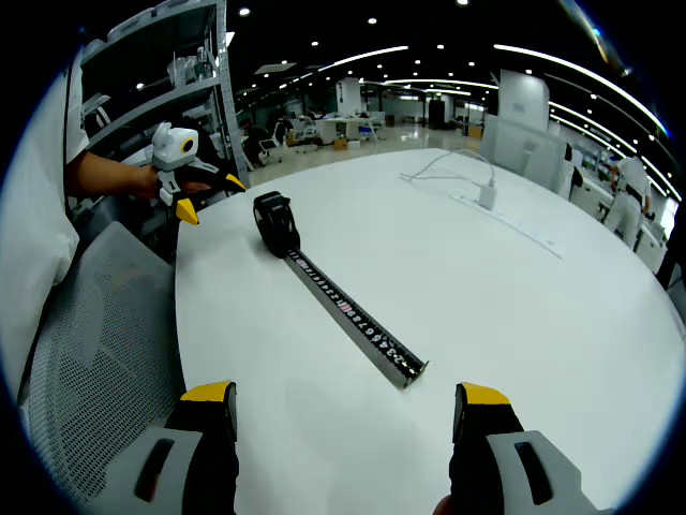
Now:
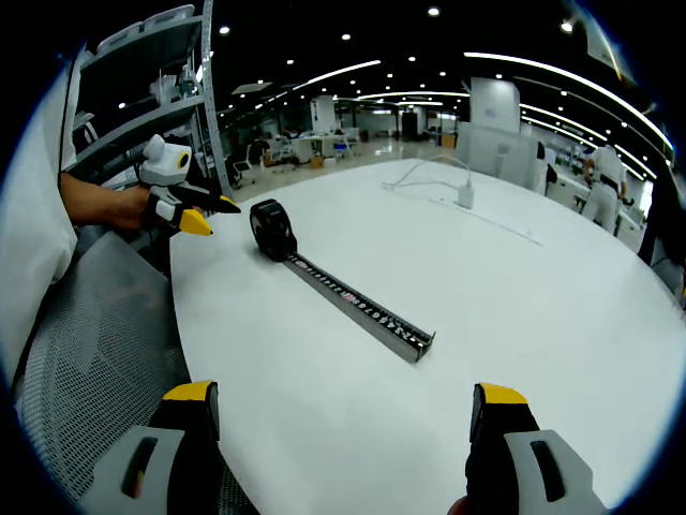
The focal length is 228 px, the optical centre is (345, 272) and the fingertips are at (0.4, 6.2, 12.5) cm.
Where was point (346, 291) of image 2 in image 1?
[343, 299]
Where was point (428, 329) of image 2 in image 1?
[420, 356]
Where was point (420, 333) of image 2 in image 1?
[413, 358]
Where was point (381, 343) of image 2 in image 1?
[371, 363]
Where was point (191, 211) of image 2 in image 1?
[183, 202]
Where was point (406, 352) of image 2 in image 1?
[396, 376]
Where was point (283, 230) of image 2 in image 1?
[285, 225]
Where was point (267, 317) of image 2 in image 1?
[261, 319]
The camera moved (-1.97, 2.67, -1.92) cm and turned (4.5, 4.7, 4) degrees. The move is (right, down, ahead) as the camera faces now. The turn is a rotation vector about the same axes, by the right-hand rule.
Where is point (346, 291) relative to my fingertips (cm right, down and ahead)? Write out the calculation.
Same point in image 1: (343, 299)
Lens distortion: small
Corrected for the turn = (343, 299) rotated by (-4.5, -4.7, -4) degrees = (327, 318)
Parallax in y = 318 - 291 = 27 px
Pixels from centre = 318 - 272 = 46 px
Depth = (focal length * move down - pixels from centre * move ahead) / parallax = (228 * 2.67 - 46 * (-1.92)) / 27 = (608.76 - (-88.32)) / 27 = 697.08 / 27 = 25.8 cm
Right of the camera = (x - centre x) * depth / focal length = (346 - 345) * 25.8 / 228 = 0.1 cm
Down from the camera = (y - centre y) * depth / focal length = (291 - 272) * 25.8 / 228 = 2.1 cm
Offset = (right, down, depth) - fingertips = (0.1, 2.1, 25.8) - (0.4, 6.2, 12.5) = (-0.3, -4.1, 13.3) cm
Between the fingers? no
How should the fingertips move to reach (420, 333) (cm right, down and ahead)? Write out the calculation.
Same point in image 1: (413, 358)
Lens distortion: small
Corrected for the turn = (413, 358) rotated by (-4.5, -4.7, -4) degrees = (401, 372)
Parallax in y = 372 - 333 = 39 px
Pixels from centre = 372 - 272 = 100 px
Depth = (focal length * move down - pixels from centre * move ahead) / parallax = (228 * 2.67 - 100 * (-1.92)) / 39 = (608.76 - (-192)) / 39 = 800.76 / 39 = 20.5 cm
Right of the camera ≈ 7.2 cm
Down from the camera ≈ 5.8 cm
Offset = (right, down, depth) - fingertips = (7.2, 5.8, 20.5) - (0.4, 6.2, 12.5) = (6.8, -0.4, 8.0) cm
Between the fingers? no
